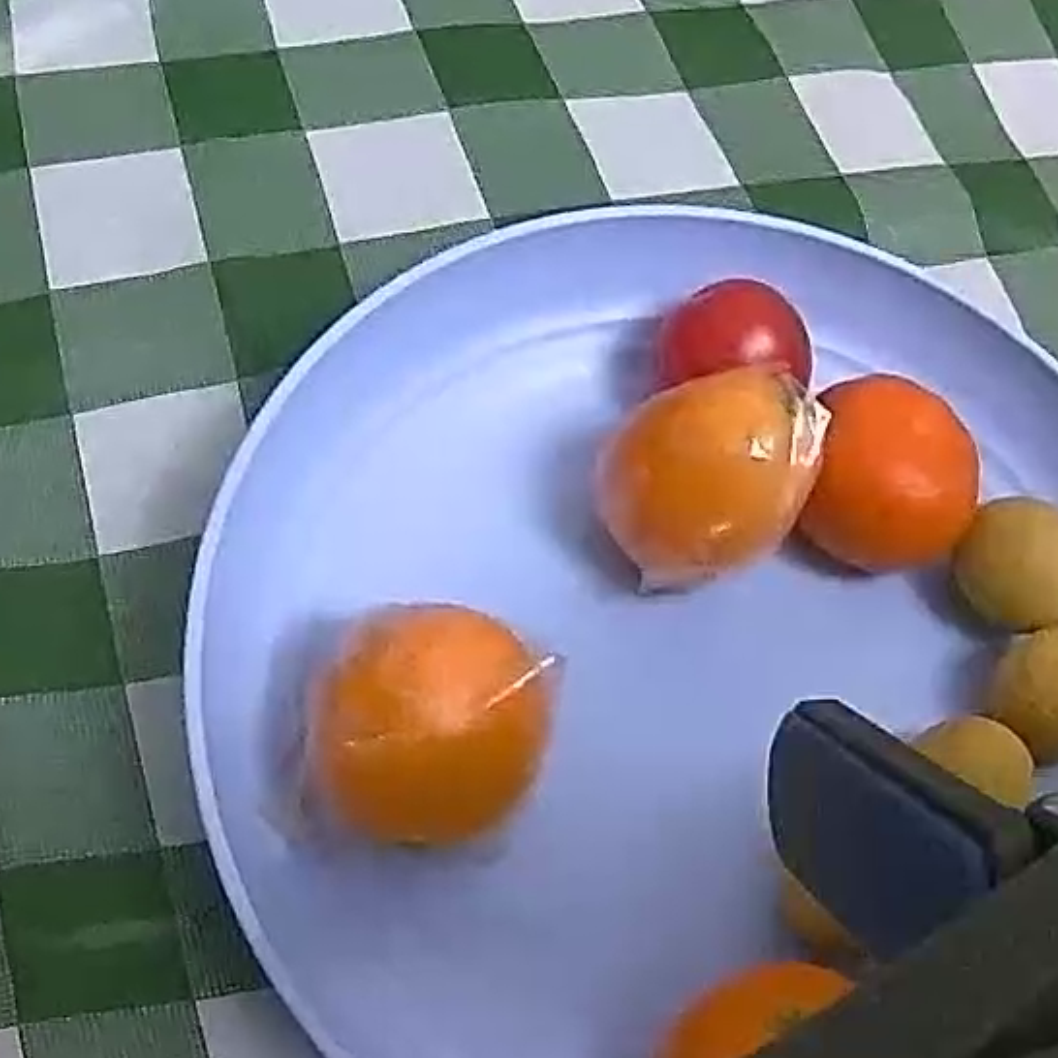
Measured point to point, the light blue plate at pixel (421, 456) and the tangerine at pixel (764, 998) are 12 cm apart.
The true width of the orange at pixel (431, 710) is 4 cm.
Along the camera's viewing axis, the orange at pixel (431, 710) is 21 cm out.
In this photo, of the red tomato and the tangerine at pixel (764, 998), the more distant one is the red tomato.
